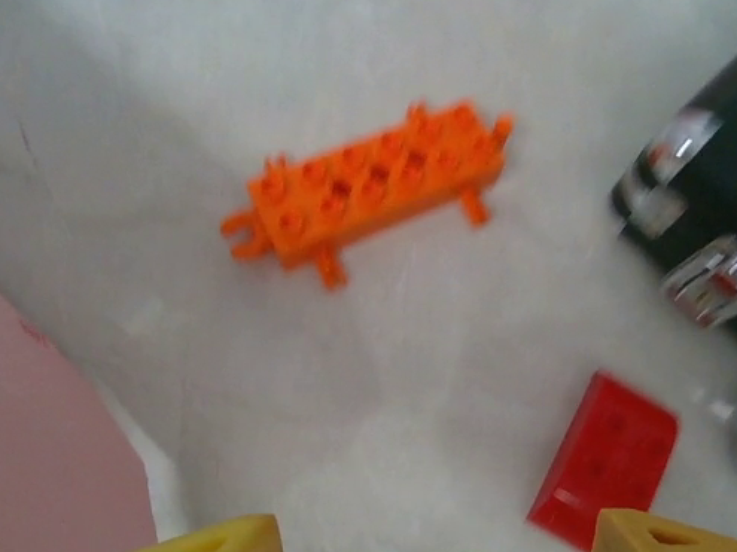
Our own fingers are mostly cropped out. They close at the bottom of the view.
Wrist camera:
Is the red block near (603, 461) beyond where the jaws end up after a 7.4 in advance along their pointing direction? No
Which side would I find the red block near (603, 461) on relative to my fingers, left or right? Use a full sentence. From the hand's current position, the red block near (603, 461) is to the right.
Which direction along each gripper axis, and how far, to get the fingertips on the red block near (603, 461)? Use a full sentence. Move the gripper 2.3 in to the right, 2.2 in down and 3.5 in forward.
